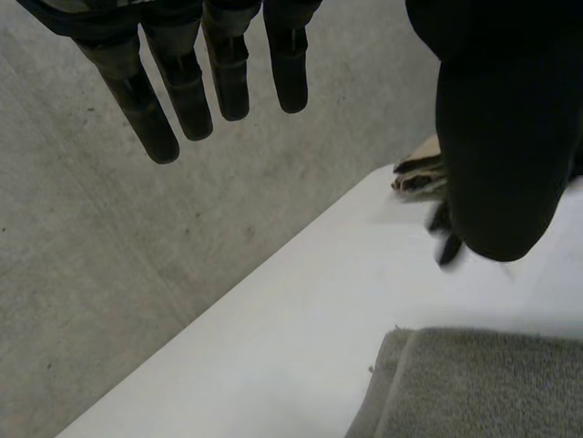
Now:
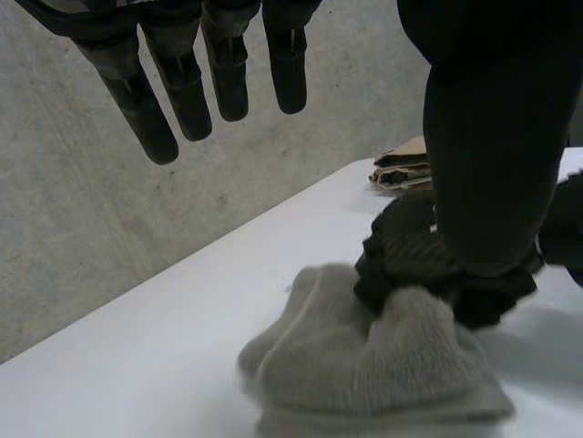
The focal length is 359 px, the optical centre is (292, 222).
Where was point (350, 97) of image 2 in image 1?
[358, 108]
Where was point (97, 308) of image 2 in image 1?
[148, 358]
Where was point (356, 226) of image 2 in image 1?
[389, 237]
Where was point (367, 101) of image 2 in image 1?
[376, 109]
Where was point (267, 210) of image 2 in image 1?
[295, 234]
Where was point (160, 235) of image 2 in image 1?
[196, 278]
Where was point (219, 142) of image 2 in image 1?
[238, 177]
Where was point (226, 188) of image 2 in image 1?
[252, 220]
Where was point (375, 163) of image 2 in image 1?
[395, 171]
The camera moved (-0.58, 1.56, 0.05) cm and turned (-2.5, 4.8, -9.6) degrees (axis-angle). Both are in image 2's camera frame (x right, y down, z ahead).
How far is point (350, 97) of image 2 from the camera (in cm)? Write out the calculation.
In image 1: (358, 108)
Lens distortion: small
Corrected for the turn = (358, 108) rotated by (2.5, -4.8, 9.6) degrees = (347, 102)
Disparity in y = 102 − 97 = 5 px, too small to triangulate
Estimated depth ≈ 98.4 cm
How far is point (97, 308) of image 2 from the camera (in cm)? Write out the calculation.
In image 1: (148, 358)
Lens distortion: small
Corrected for the turn = (148, 358) rotated by (2.5, -4.8, 9.6) degrees = (94, 317)
Disparity in y = 317 − 308 = 9 px, too small to triangulate
Estimated depth ≈ 63.8 cm
